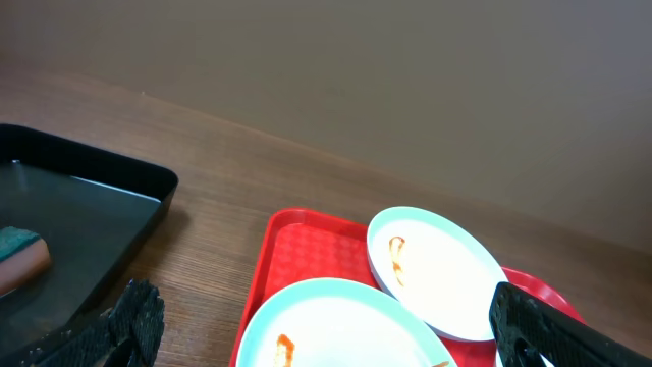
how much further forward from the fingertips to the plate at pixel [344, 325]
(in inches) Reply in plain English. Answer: Ignoring sideways offset, the plate at pixel [344, 325] is ahead of the fingertips along the gripper's pointing direction by 5.6 inches.
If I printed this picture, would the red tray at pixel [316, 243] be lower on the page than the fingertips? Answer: Nope.
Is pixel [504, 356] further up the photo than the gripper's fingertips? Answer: Nope.
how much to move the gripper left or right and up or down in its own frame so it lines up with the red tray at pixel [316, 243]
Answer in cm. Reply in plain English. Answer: In the end effector's frame, pointing the fingers straight at the red tray at pixel [316, 243] calls for a shift of 1.2 centimetres to the left and 15.8 centimetres down.
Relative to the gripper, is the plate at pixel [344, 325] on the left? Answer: nope
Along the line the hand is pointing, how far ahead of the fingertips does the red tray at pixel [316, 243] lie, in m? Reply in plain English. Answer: The remaining forward travel before the fingers are even with the red tray at pixel [316, 243] is 0.245 metres.
